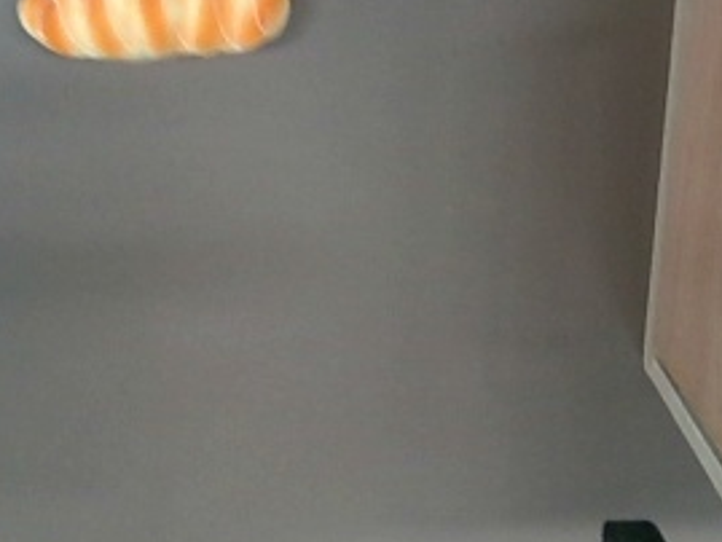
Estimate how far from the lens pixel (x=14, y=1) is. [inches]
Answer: about 21.4 in
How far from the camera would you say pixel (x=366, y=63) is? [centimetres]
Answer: about 55.4 cm
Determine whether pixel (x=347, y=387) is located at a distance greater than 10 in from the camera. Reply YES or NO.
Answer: YES
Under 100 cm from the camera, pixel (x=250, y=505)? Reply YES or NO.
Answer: YES
